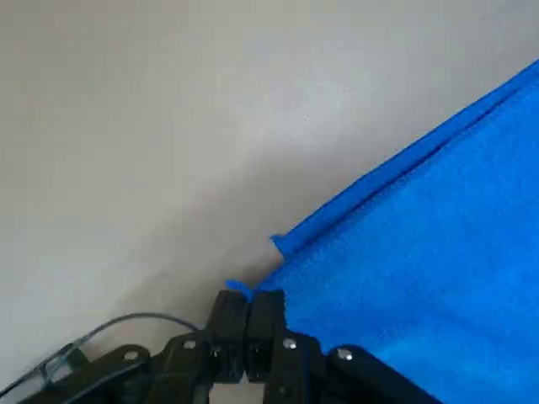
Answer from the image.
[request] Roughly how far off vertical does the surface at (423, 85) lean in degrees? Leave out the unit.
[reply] 90
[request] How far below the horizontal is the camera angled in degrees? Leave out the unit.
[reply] 81
